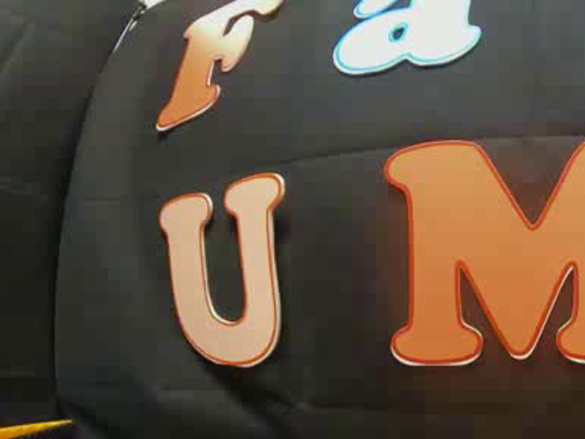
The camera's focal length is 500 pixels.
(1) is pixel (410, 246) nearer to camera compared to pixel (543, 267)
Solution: no
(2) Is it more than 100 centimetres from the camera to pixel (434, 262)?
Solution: no
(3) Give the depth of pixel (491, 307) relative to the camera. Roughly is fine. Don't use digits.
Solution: fifty-eight centimetres
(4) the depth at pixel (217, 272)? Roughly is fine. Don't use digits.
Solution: eighty-four centimetres
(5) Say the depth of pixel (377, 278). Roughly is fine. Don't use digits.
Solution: sixty-eight centimetres
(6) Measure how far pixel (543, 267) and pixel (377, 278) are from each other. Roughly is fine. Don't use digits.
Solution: twenty-three centimetres
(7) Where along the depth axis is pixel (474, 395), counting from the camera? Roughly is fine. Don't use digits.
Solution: fifty-eight centimetres
